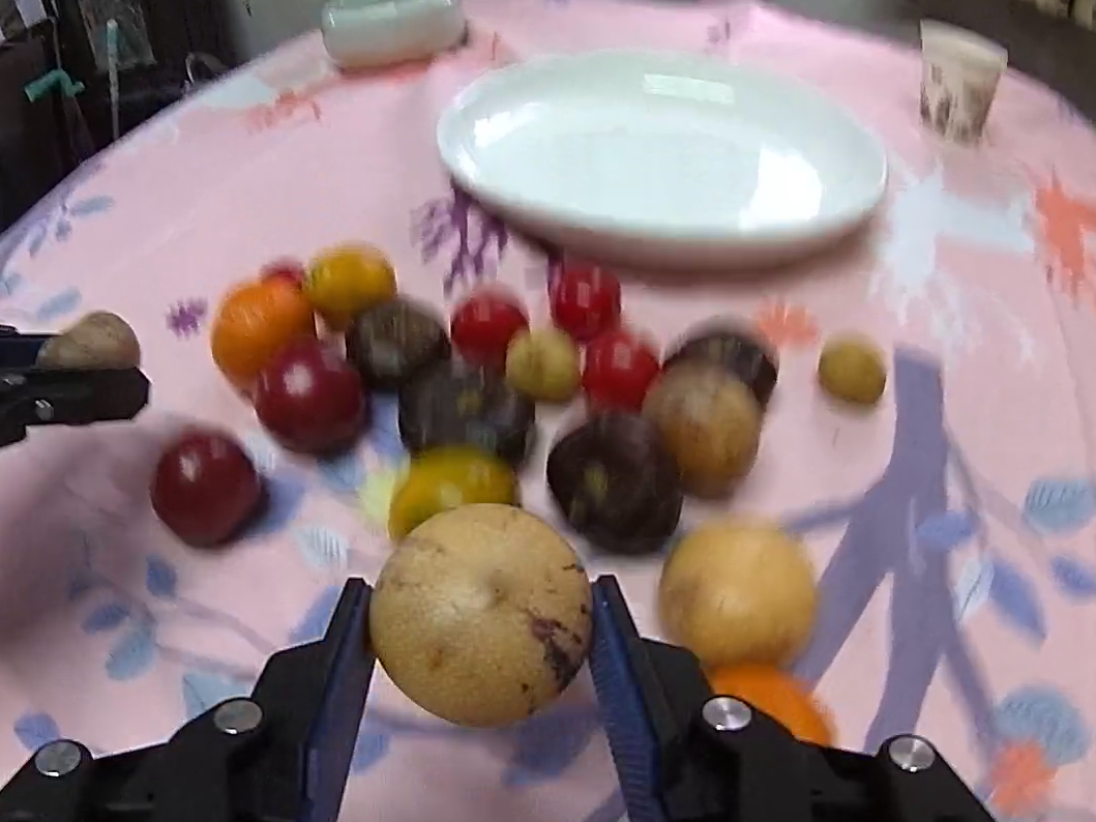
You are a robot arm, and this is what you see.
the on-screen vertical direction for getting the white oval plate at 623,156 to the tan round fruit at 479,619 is down
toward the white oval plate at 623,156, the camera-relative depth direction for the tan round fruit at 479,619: farther
